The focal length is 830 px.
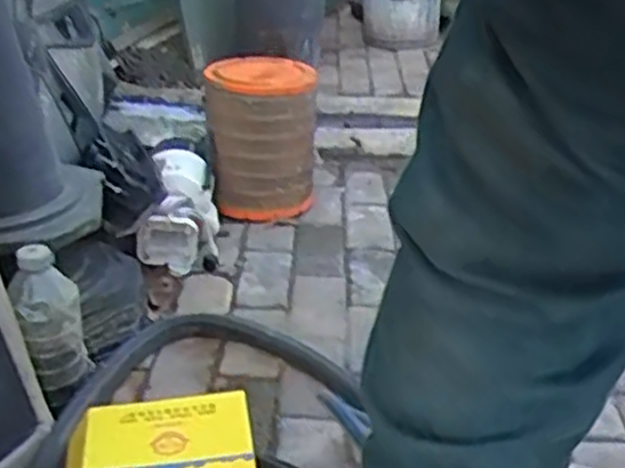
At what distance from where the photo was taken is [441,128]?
366 mm

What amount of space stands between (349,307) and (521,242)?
3.543ft

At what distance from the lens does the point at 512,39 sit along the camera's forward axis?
11.81 inches

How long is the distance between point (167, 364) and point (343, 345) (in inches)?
10.89

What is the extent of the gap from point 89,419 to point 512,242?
733 millimetres

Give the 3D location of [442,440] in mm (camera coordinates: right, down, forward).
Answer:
(65, 103, 415)

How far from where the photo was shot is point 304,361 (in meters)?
1.288

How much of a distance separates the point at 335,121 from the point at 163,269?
0.756 meters

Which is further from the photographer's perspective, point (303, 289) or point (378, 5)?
point (378, 5)

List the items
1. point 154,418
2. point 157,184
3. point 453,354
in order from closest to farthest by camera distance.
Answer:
point 453,354
point 154,418
point 157,184

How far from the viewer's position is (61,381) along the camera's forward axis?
1104 millimetres

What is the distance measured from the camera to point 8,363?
1.014 meters

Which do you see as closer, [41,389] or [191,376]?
[41,389]

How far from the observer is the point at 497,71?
0.313 m

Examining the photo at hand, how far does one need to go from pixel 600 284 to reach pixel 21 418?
33.60 inches

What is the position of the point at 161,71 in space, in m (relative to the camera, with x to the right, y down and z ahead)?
(-0.434, -0.468, 2.395)

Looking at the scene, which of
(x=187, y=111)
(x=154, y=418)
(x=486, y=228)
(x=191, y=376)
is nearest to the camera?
(x=486, y=228)

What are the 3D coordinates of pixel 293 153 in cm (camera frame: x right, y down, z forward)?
(-3.8, -15.6, 161.2)

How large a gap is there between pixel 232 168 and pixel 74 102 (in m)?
0.320

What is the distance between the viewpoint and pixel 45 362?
1083mm

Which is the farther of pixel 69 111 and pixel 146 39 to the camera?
pixel 146 39

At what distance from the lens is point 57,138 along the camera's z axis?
1280 mm

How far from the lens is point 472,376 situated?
0.409 meters
